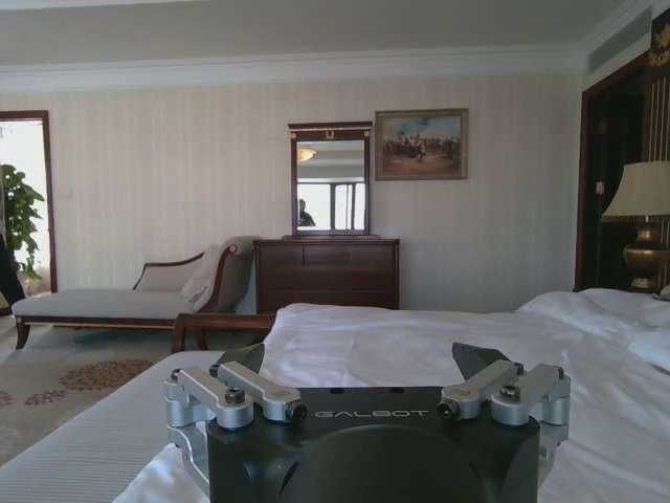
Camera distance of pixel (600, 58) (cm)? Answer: About 319.2 centimetres
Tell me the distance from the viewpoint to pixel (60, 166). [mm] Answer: About 3928 millimetres
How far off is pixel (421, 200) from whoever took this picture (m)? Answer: About 3.662 metres
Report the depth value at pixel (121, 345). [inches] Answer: About 133.3 inches
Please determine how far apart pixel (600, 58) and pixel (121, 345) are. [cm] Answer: About 446.8 centimetres
